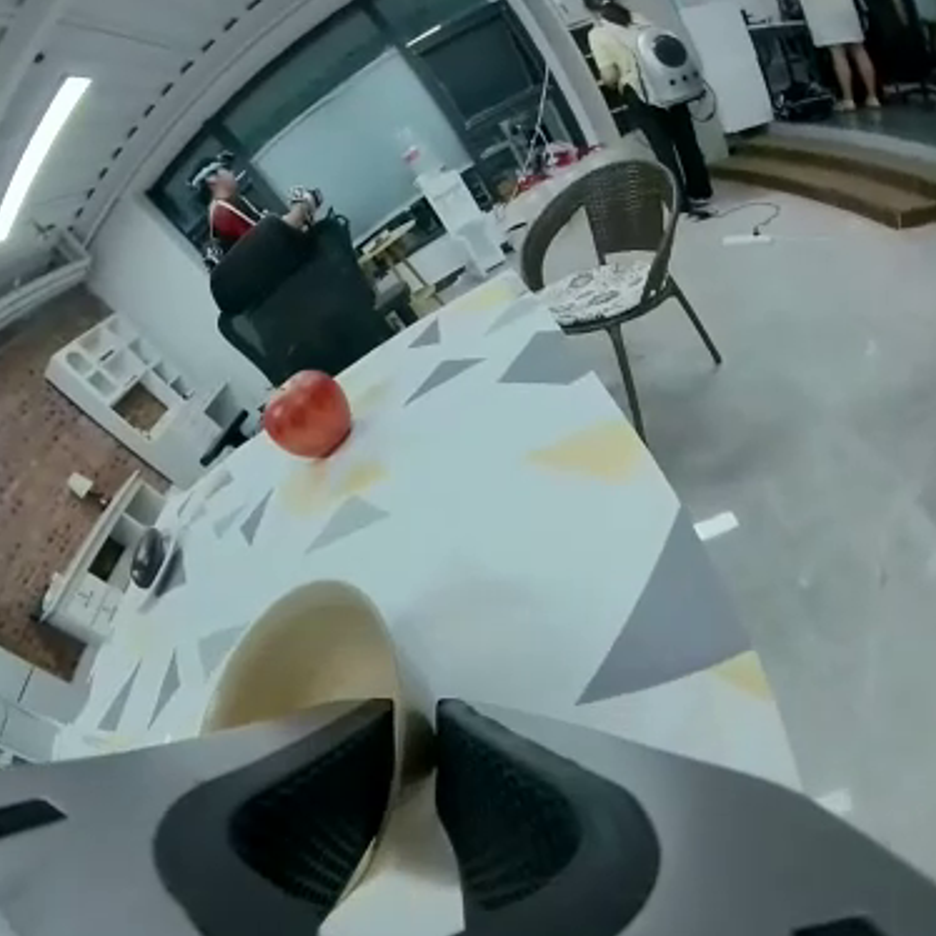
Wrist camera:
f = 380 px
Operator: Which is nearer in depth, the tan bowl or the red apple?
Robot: tan bowl
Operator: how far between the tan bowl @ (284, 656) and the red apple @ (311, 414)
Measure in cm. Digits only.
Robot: 22.0
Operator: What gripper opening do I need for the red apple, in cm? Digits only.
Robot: 7.6
